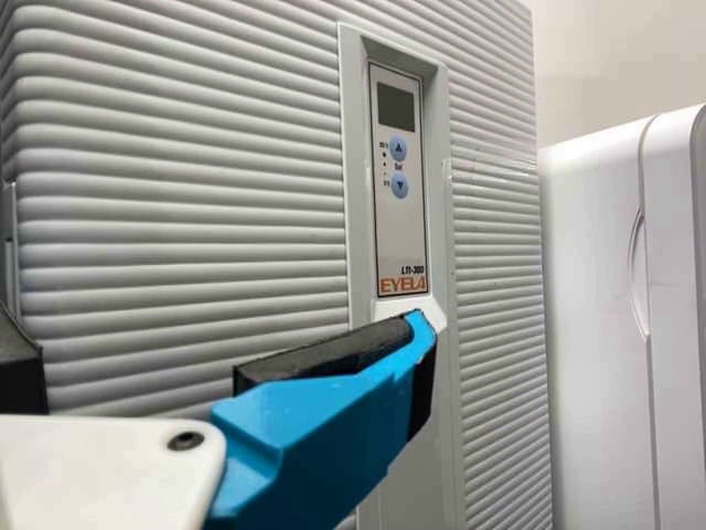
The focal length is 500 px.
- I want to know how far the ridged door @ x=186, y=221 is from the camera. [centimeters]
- Around 17.3 cm.
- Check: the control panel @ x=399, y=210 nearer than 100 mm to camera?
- Nope.
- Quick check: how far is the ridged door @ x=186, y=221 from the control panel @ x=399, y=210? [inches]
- approx 4.4 in
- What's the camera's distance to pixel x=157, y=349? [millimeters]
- Roughly 167 mm.
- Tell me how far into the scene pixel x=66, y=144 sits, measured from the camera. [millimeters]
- That's 150 mm.
